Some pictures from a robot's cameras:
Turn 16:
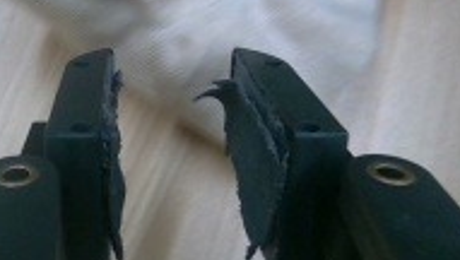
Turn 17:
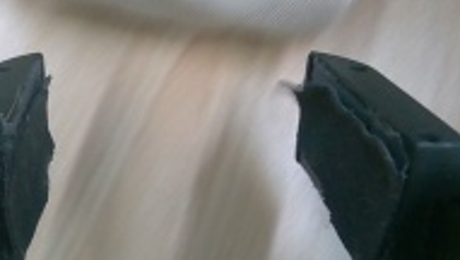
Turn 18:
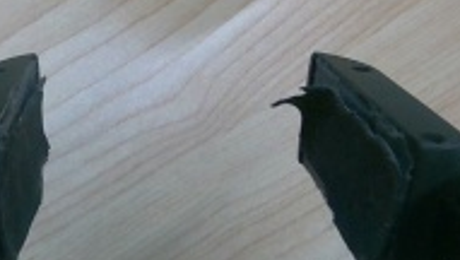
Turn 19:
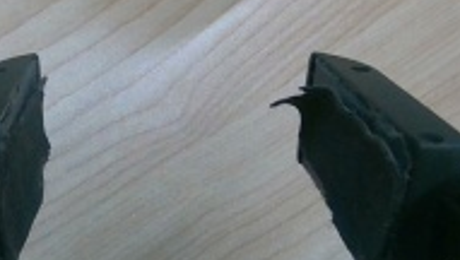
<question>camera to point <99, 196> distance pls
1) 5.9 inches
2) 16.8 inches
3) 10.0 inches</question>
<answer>1</answer>
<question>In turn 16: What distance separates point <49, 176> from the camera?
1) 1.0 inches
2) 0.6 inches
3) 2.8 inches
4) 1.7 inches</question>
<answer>3</answer>
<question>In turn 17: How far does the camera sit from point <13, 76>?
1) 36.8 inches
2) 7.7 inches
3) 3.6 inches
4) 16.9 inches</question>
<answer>3</answer>
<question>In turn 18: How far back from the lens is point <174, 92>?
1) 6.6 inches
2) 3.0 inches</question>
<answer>1</answer>
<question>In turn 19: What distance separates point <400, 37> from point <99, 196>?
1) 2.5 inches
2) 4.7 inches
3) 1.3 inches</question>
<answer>2</answer>
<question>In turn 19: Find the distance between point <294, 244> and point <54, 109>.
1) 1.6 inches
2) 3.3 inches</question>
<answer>2</answer>
